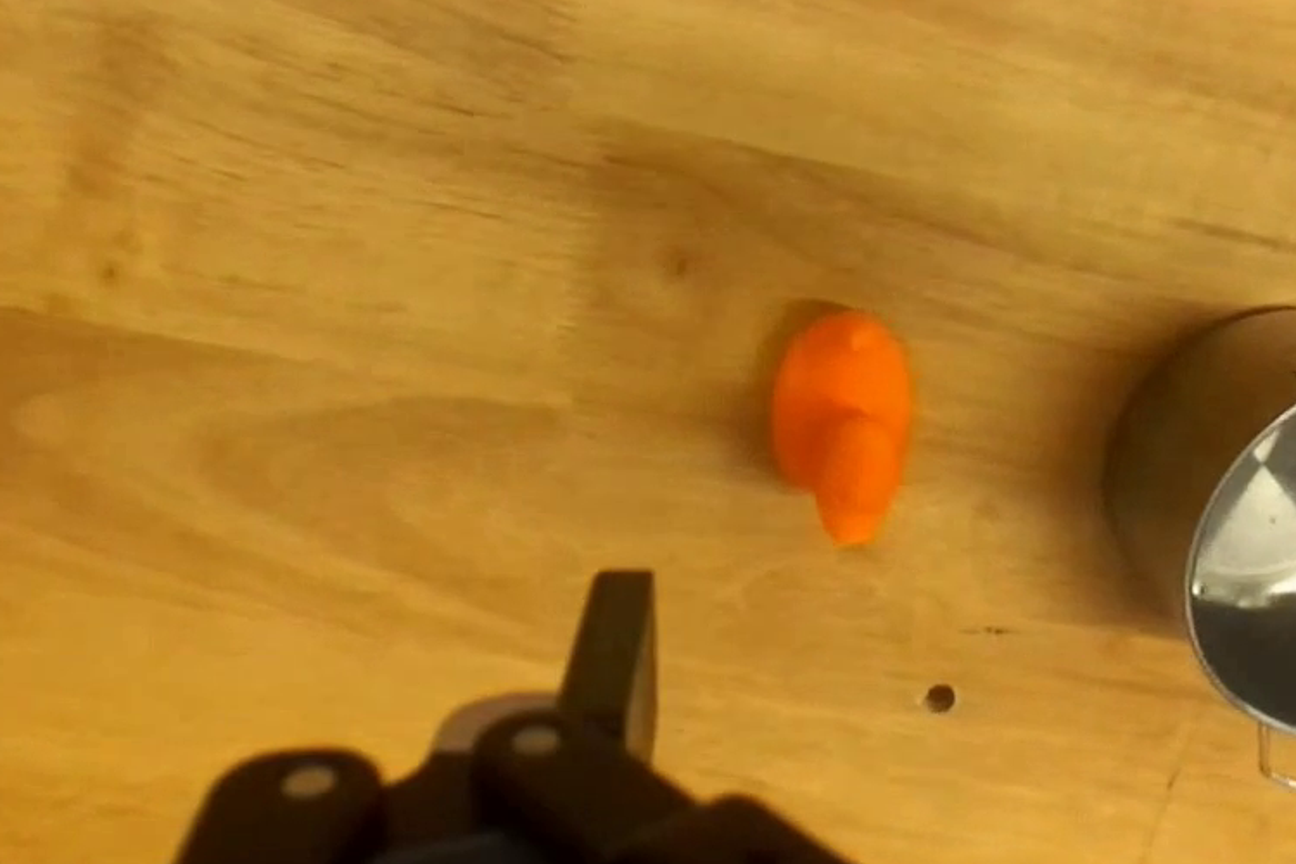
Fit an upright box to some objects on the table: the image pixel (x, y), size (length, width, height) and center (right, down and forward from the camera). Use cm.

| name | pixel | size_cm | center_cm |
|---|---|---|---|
| orange rubber duck | [842, 406] | [5.3, 3.4, 2.7] | [4.9, -0.4, 32.4] |

